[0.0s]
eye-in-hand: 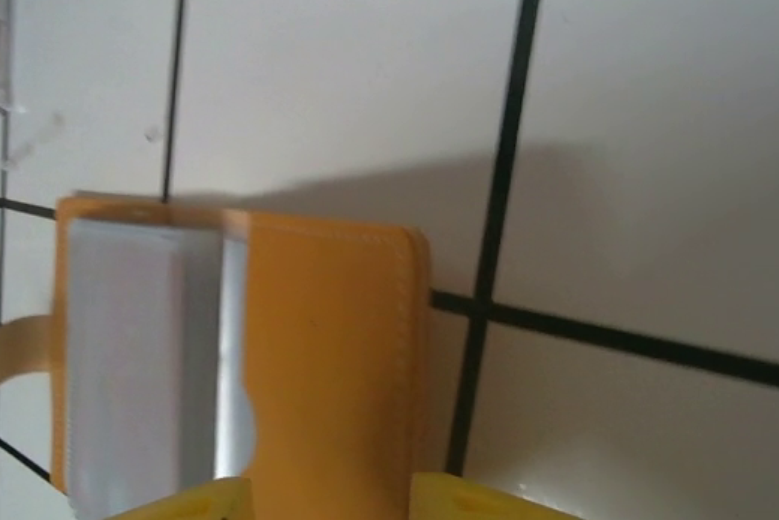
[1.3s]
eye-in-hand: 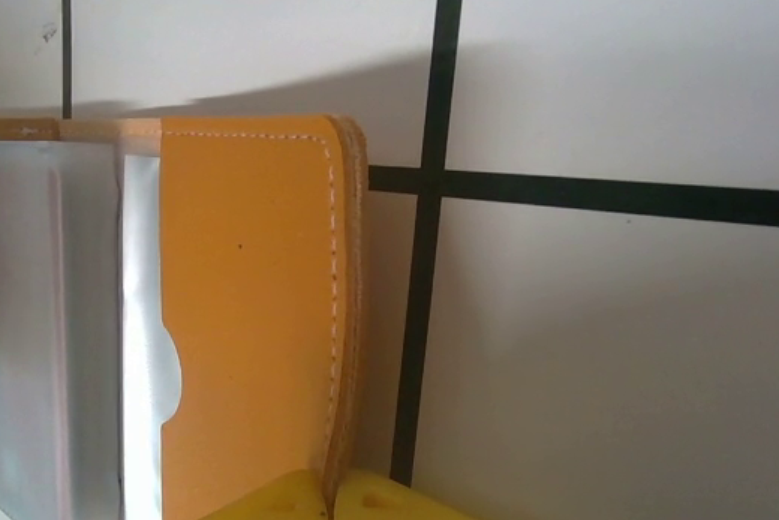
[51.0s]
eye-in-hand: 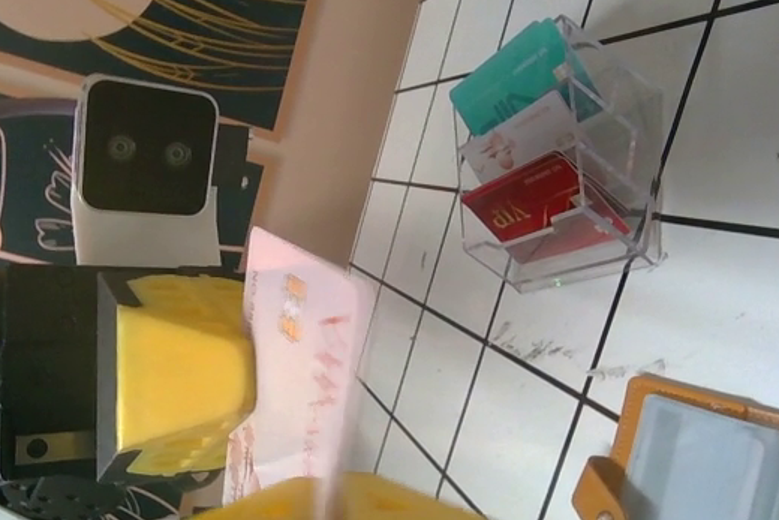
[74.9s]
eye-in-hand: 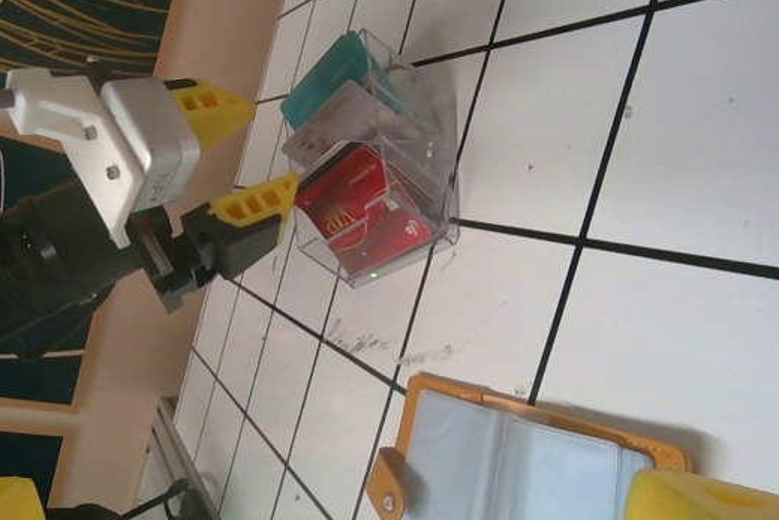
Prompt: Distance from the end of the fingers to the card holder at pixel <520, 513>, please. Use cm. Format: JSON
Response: {"answer_cm": 17.2}

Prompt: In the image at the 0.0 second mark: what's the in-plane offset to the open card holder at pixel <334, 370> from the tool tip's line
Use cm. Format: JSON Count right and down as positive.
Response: {"right_cm": 0.1, "down_cm": -0.2}

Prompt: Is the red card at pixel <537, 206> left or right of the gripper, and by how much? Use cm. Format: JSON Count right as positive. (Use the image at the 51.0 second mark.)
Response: {"right_cm": 11.5}

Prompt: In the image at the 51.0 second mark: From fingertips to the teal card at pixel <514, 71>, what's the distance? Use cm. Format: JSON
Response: {"answer_cm": 29.8}

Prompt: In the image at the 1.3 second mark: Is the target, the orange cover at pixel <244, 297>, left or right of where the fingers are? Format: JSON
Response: {"answer": "left"}

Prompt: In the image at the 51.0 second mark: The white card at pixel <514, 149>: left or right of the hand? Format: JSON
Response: {"answer": "right"}

